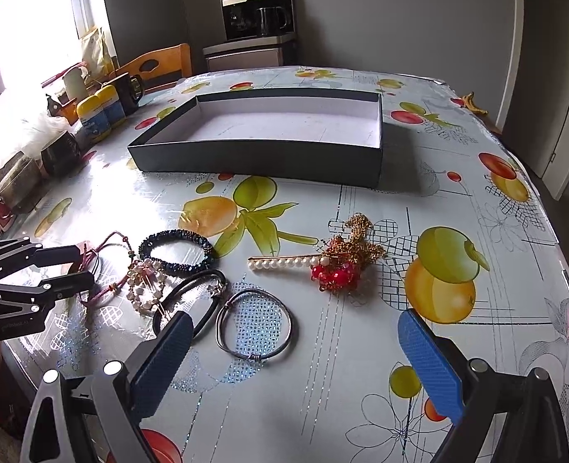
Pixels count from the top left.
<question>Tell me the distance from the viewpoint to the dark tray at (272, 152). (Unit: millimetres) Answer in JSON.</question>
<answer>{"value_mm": 222}</answer>
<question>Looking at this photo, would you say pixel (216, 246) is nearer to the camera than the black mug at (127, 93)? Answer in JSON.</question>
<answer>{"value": true}</answer>
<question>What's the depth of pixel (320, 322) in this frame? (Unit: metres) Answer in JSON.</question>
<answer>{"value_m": 0.143}</answer>
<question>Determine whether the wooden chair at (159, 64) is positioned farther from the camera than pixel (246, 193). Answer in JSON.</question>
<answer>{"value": true}</answer>
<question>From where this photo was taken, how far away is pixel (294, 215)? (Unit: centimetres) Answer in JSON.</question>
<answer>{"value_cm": 20.6}</answer>
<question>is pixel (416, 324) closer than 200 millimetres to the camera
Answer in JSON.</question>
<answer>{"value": true}</answer>
